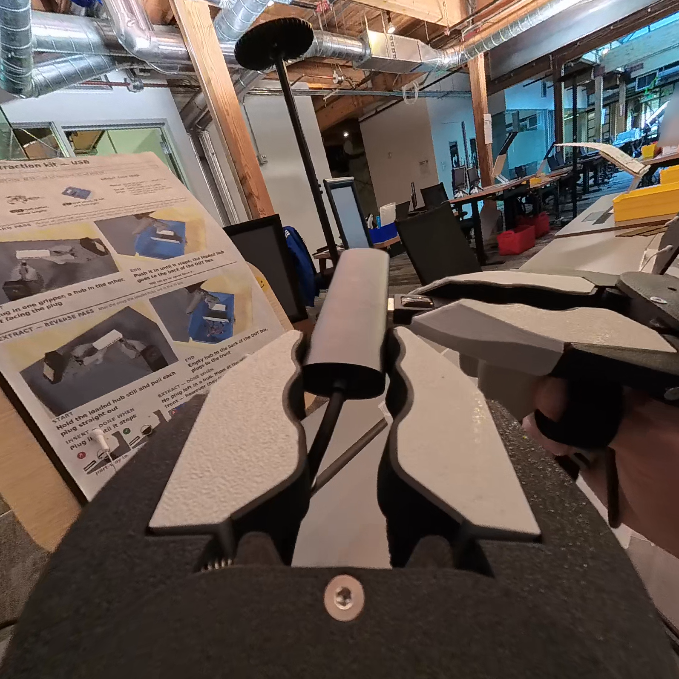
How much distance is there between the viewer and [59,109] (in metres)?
3.118

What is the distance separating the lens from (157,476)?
7.0 centimetres

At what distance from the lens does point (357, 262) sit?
175 mm

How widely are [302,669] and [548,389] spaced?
13.0 centimetres

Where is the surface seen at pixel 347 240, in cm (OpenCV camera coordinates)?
(2.7, -27.8, 99.3)

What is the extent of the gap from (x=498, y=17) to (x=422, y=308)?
21.739 ft

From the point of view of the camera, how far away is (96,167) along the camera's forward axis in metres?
0.484

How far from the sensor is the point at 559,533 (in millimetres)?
59

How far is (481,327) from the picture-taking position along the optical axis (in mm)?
130

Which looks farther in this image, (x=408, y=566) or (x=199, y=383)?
(x=199, y=383)

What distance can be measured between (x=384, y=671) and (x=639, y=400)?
6.00 inches

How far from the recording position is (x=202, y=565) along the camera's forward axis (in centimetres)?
5.6

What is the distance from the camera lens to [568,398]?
13.1 cm

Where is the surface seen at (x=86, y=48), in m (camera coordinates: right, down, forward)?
(-1.850, -2.132, 2.706)

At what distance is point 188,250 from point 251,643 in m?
0.478

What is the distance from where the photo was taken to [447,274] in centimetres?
152.2

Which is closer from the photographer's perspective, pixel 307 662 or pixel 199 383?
pixel 307 662

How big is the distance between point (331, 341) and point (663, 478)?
0.492 feet

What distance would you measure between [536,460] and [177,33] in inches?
153.95

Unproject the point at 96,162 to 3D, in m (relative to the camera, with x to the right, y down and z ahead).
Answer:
(-0.328, -0.239, 0.491)
